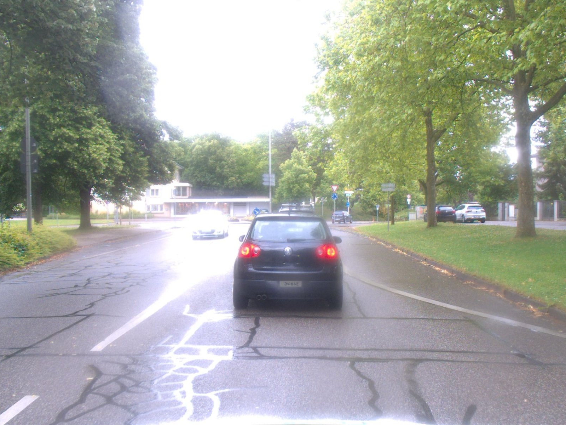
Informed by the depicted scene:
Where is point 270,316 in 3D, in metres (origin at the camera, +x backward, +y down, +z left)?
(-8.49, 1.47, 0.18)

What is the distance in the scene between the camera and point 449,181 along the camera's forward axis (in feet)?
208

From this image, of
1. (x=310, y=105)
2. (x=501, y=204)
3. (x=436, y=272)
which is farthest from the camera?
(x=501, y=204)

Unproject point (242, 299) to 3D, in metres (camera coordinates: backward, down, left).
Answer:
(-8.61, 1.24, 0.60)

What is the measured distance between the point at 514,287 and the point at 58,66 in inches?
454

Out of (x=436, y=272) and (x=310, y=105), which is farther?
(x=310, y=105)

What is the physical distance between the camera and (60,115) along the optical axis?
3263cm

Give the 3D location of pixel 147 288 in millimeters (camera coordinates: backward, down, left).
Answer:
(-11379, 1428, 2683)

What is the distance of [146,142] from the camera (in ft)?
146

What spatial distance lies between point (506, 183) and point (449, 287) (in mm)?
50818

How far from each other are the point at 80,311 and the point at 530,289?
25.6 feet

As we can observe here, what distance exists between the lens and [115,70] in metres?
14.3

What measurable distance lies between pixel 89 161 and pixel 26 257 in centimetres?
1605

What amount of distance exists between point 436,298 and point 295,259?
3437 millimetres

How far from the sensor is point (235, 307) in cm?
898

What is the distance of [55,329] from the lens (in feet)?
24.9

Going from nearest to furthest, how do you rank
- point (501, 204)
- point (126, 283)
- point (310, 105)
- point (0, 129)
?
1. point (126, 283)
2. point (310, 105)
3. point (0, 129)
4. point (501, 204)

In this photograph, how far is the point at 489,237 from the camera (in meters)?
23.1

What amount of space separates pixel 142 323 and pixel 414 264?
11.2 metres

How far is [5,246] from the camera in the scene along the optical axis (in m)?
18.0

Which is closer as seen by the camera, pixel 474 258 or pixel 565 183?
pixel 474 258

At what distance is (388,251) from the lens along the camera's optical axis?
23130 mm

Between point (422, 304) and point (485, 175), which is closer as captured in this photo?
point (422, 304)
